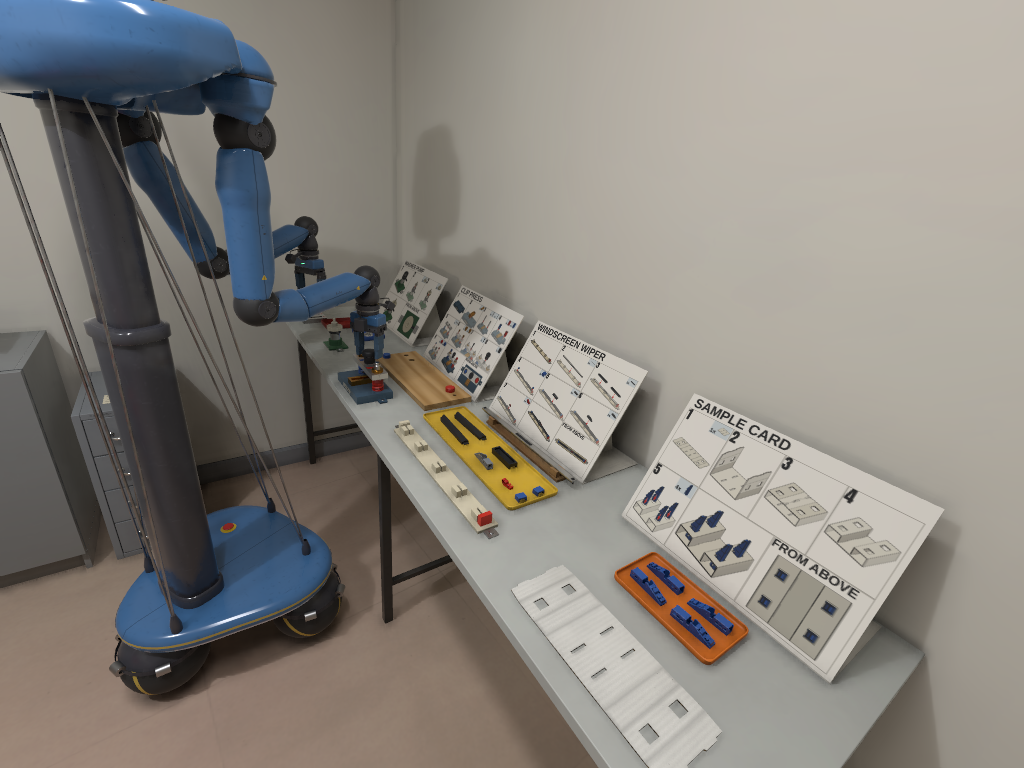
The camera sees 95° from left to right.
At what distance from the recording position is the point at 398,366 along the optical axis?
160.1 centimetres

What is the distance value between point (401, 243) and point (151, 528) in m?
1.548

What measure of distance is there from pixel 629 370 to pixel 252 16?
74.67 inches

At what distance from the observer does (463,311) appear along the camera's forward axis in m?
1.658

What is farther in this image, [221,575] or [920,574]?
[221,575]

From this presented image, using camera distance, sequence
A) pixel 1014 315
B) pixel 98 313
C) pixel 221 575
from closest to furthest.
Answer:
pixel 1014 315 → pixel 98 313 → pixel 221 575

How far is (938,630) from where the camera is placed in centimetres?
73.8

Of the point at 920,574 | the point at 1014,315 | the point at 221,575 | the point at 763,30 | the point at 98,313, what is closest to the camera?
the point at 1014,315

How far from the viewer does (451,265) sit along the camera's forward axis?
1.889 metres

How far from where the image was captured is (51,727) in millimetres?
1258

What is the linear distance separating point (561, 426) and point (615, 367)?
20.2 cm

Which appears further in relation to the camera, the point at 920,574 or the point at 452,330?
the point at 452,330

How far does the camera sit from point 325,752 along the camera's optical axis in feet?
4.140

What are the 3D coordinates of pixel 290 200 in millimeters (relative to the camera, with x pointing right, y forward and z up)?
(-947, 1997, 785)

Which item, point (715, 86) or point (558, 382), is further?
point (558, 382)

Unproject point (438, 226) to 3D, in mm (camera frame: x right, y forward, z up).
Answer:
(-304, 1930, 651)

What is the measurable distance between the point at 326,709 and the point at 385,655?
0.715ft

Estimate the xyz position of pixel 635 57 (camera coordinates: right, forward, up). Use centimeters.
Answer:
(27.2, 103.0, 72.0)

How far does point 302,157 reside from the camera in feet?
6.437

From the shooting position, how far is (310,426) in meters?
2.365

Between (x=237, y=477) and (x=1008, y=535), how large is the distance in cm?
263.6

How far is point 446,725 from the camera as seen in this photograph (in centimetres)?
135.0

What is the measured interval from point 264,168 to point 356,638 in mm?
1438
